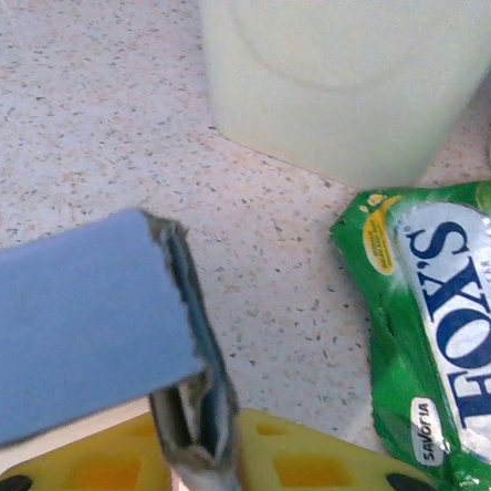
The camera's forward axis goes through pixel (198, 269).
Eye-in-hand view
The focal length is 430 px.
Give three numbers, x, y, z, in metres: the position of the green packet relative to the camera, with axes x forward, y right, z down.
0.163, 0.095, -0.002
